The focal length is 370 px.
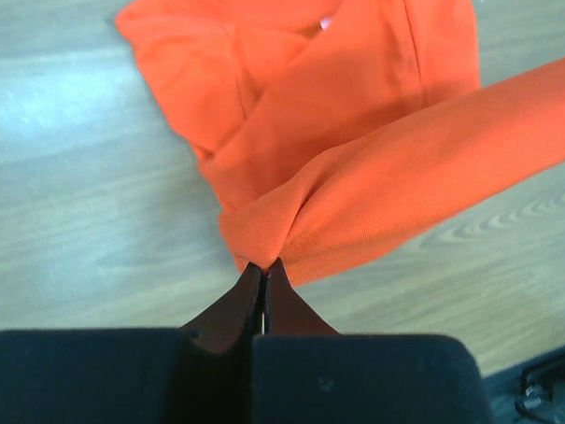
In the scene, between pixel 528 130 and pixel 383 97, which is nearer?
pixel 528 130

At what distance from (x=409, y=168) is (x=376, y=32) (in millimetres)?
157

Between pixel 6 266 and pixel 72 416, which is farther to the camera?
pixel 6 266

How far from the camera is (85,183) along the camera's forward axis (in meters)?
0.240

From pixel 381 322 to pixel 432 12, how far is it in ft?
0.860

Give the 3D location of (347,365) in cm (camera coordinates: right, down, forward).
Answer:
(0.6, 1.3, 3.1)

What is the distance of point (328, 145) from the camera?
10.55 inches

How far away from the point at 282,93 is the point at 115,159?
121 mm

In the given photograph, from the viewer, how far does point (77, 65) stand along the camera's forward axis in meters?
0.221

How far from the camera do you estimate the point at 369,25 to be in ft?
0.843

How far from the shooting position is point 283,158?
0.859 feet

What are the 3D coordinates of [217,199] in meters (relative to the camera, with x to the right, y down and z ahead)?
(-0.047, -0.009, 0.266)

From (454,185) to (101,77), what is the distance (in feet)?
0.693

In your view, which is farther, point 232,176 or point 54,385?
point 232,176

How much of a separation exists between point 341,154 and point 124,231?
0.169 meters

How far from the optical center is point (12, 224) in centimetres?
23.5

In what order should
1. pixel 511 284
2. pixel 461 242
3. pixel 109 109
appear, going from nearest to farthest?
pixel 109 109 < pixel 461 242 < pixel 511 284

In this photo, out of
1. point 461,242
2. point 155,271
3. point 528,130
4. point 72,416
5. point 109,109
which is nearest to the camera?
point 72,416

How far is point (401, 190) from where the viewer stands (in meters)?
0.148

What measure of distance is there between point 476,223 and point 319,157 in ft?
0.794

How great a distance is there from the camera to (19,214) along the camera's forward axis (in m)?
0.234

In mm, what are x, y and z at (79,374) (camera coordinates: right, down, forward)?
(-17, 14, 31)

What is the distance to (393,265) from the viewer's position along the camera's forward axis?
329mm
